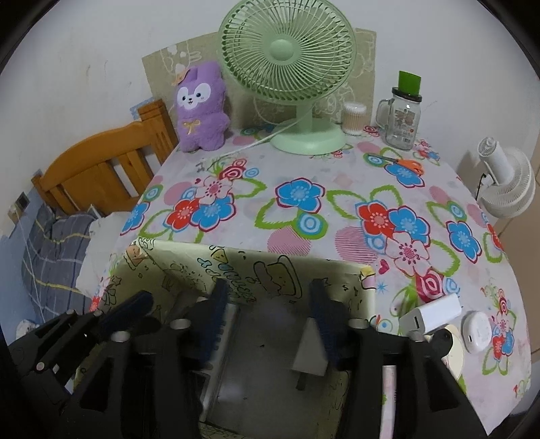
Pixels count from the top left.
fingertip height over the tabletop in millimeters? 86 millimetres
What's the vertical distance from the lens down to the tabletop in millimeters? 208 millimetres
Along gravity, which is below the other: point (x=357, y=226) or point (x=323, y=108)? point (x=357, y=226)
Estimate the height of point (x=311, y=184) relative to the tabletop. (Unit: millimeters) 0 millimetres
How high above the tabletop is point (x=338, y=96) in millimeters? 80 millimetres
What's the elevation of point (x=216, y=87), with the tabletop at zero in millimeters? 140 millimetres
